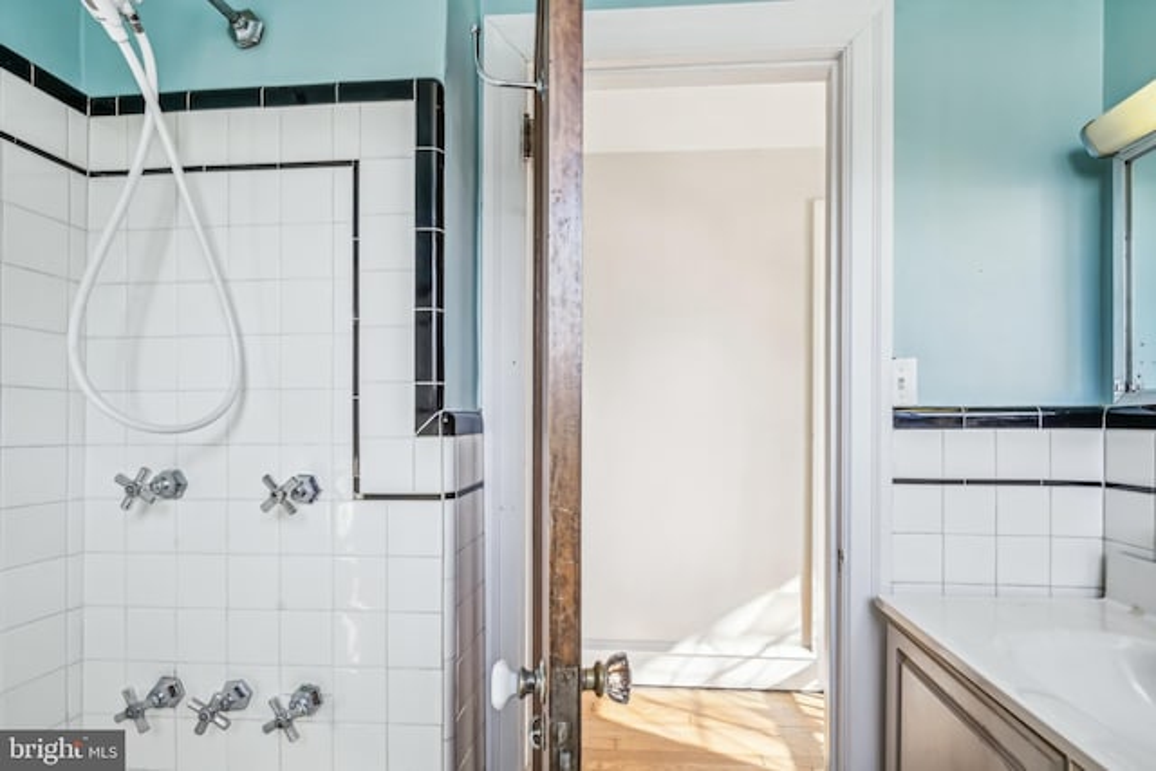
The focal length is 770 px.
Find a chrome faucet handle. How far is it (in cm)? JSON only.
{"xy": [150, 701], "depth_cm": 149.3}
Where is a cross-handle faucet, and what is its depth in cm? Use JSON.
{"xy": [152, 486], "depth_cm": 148.1}
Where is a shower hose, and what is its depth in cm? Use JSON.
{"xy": [109, 232], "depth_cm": 134.8}
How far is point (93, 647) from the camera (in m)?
1.53
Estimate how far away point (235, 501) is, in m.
1.51
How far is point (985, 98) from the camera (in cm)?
159.1
